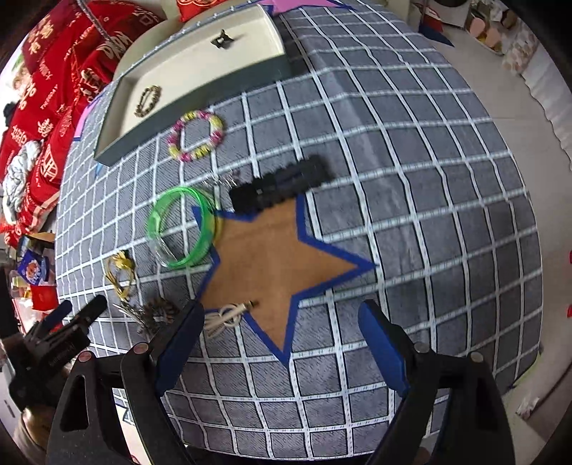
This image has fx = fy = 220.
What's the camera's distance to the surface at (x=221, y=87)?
18.2 cm
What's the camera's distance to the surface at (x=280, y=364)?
16.1 cm
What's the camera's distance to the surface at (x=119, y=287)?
21.1 cm
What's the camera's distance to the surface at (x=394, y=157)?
15.5 cm
